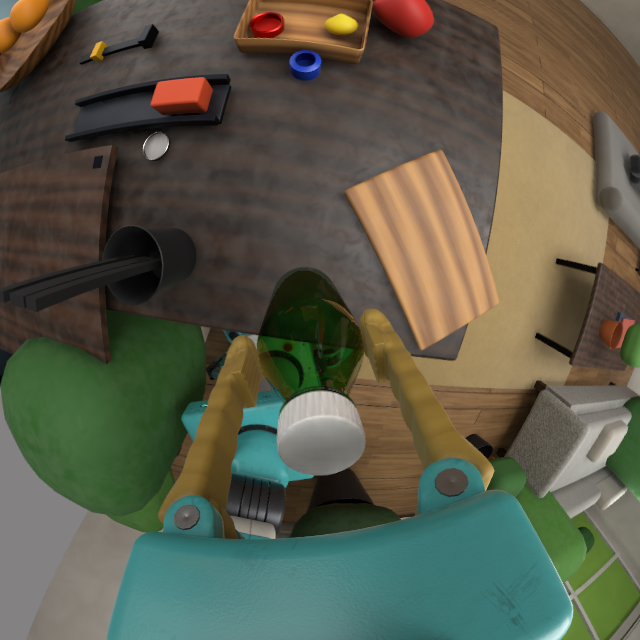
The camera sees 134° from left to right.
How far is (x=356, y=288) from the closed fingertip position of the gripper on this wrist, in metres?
0.303

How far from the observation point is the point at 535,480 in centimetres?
123.6

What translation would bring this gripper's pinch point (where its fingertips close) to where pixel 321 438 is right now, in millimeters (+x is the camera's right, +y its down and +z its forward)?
(7, 26, -83)

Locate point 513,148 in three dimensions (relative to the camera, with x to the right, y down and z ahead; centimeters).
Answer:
(115.4, -102.3, 111.7)

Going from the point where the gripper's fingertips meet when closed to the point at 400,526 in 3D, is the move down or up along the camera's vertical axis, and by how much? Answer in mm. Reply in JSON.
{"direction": "down", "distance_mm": 26}

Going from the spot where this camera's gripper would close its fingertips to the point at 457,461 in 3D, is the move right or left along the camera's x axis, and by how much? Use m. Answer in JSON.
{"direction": "right", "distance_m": 0.046}

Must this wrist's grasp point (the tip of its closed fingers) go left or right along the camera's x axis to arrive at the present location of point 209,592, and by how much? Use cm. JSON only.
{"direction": "left", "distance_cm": 1.6}

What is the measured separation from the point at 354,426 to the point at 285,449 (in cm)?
2.7

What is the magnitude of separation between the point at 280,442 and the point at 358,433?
29 millimetres

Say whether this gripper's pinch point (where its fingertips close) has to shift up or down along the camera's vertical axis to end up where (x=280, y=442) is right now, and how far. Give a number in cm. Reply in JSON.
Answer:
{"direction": "down", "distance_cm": 2.8}

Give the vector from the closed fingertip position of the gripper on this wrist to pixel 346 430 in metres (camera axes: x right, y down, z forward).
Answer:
(0.016, 0.023, -0.083)

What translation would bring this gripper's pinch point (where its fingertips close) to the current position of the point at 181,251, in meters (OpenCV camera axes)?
(-0.203, -0.121, 0.193)

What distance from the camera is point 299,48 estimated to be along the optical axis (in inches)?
11.72

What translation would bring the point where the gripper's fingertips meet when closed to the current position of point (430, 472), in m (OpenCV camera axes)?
(0.037, 0.025, -0.113)

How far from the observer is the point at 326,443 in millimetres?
94

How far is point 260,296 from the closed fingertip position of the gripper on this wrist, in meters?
0.303

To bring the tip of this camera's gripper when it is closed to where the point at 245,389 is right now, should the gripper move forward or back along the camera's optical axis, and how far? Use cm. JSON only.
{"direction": "back", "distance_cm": 3.4}

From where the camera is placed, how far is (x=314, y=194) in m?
0.411

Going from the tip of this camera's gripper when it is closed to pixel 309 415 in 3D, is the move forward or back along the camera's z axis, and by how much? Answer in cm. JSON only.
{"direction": "back", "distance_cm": 8.5}

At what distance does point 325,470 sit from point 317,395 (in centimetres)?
3.2
